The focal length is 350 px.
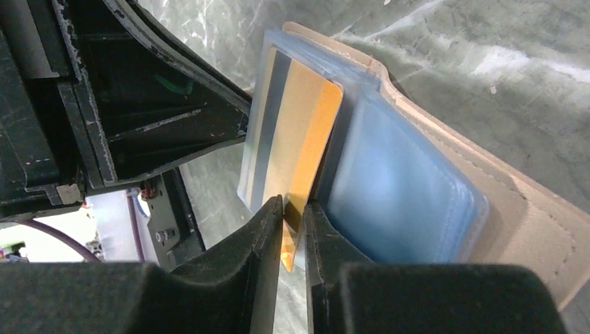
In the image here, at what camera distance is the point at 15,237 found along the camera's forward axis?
7.220 ft

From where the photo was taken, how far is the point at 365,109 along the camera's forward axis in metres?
0.118

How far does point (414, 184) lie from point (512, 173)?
0.030 m

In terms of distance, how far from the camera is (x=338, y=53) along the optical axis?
0.150 m

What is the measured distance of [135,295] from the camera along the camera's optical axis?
3.3 cm

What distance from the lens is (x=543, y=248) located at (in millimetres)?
98

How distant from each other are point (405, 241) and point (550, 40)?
7.0cm

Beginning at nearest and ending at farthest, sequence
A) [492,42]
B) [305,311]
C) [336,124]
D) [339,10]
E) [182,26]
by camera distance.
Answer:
[492,42] → [336,124] → [339,10] → [305,311] → [182,26]

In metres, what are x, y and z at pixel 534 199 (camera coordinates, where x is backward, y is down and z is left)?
(-0.100, 0.010, -0.071)

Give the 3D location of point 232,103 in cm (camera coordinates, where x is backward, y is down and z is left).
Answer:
(-17.1, -3.1, 3.0)

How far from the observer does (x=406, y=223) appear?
0.109 metres

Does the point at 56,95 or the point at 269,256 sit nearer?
the point at 269,256

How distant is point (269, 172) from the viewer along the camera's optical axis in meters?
0.162

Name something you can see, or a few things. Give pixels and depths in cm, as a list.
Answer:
- card holder [519, 212]: 10.1 cm
- tan-orange card [296, 122]: 14.1 cm

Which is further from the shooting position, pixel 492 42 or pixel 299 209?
pixel 299 209

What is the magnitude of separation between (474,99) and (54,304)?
0.117m

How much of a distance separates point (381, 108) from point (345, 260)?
0.055m

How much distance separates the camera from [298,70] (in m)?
0.136
